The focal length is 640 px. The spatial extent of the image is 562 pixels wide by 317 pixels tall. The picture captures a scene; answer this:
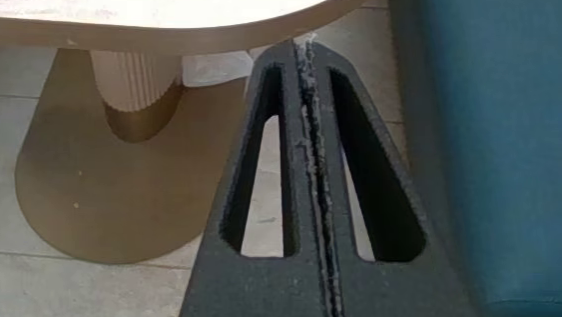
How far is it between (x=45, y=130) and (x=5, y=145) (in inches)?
2.97

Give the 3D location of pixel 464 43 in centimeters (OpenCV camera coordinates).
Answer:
(22.1, -14.0, 78.5)

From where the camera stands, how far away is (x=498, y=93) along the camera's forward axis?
0.731 m

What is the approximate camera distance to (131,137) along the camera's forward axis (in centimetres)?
117.6

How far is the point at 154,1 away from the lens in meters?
0.336

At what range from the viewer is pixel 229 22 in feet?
1.082

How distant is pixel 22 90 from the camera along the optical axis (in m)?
1.228

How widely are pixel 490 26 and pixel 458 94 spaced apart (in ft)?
0.350

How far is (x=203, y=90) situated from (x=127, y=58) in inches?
10.25

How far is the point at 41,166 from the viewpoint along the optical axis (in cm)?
113.3

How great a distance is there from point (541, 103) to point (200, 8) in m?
0.510

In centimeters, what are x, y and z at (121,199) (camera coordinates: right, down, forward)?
(-27.8, 6.9, 110.9)

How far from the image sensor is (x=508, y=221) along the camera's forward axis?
0.647 m

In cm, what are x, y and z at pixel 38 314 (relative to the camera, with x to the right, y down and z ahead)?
(-37.3, 23.7, 99.0)

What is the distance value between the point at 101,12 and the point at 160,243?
2.557 feet

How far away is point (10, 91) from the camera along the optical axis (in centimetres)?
122.3

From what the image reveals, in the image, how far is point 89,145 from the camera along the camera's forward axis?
3.820ft
